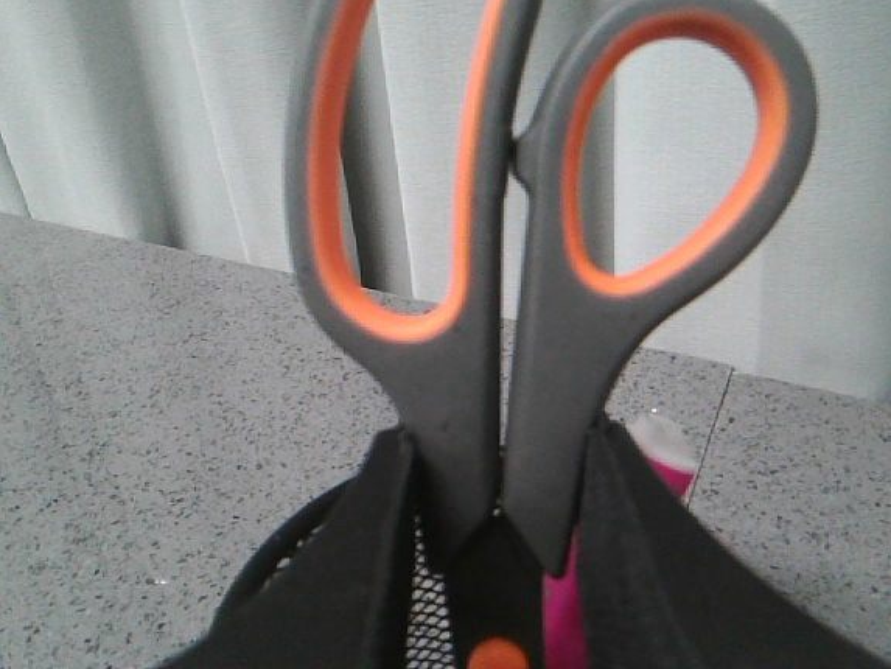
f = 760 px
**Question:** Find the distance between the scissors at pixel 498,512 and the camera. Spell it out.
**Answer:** Eleven centimetres.

